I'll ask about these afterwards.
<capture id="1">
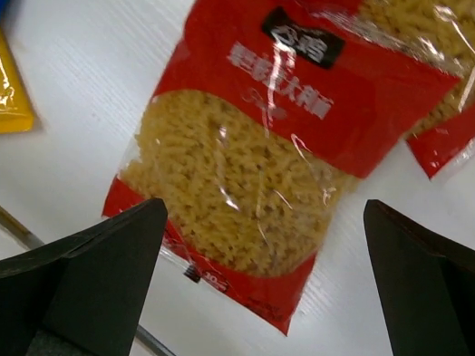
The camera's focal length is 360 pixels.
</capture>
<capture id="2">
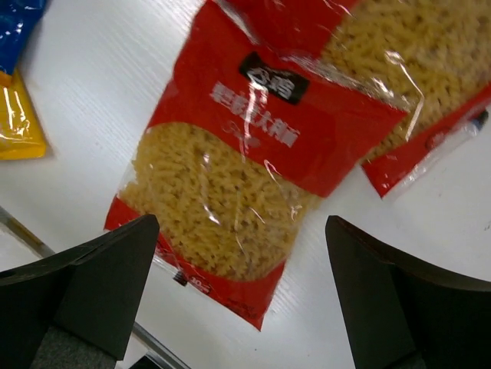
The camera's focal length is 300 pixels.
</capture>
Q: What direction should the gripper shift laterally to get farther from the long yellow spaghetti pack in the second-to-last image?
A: right
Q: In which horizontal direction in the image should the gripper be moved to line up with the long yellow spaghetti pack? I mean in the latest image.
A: left
